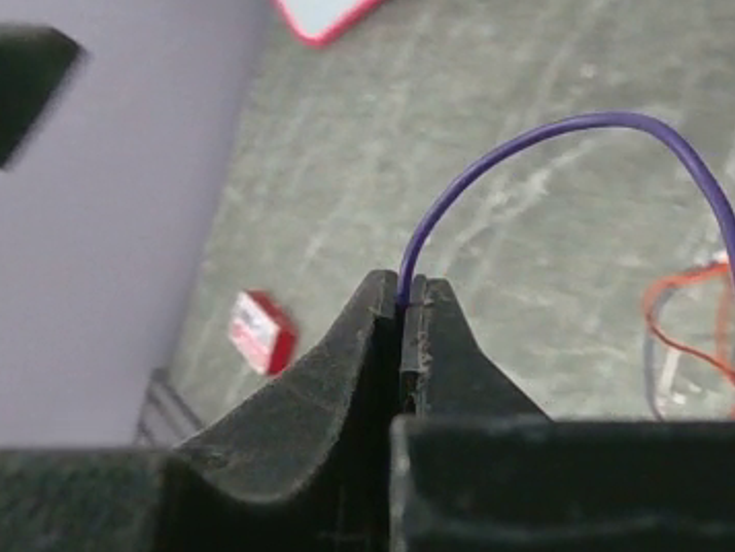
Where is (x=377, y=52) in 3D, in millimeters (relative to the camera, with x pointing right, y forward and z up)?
(8, 605, 154)

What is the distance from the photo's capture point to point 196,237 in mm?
811

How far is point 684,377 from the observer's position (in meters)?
0.362

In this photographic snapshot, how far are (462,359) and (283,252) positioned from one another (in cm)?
57.5

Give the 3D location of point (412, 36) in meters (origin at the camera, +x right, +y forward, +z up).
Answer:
(0.030, 0.571, 0.157)

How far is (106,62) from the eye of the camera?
2.402ft

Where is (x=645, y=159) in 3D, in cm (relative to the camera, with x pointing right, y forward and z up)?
(12.6, 39.3, 5.3)

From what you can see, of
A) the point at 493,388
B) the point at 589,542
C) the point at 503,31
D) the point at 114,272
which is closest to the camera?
the point at 589,542

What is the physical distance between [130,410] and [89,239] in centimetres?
16.3

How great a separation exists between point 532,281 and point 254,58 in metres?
0.433

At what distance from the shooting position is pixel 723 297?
35.1cm

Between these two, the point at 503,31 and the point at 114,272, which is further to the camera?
the point at 114,272

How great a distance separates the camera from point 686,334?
0.363 m

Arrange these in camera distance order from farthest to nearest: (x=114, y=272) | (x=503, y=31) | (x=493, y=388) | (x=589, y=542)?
(x=114, y=272) → (x=503, y=31) → (x=493, y=388) → (x=589, y=542)

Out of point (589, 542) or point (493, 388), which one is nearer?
point (589, 542)

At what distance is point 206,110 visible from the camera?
782mm

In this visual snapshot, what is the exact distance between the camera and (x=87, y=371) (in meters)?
0.799

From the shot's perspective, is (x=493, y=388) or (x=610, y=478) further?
(x=493, y=388)

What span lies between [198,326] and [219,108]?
0.189m

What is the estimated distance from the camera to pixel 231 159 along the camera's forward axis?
77.9cm

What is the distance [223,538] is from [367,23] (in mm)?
611

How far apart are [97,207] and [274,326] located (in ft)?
0.734

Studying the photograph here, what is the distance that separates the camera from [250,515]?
0.146 feet
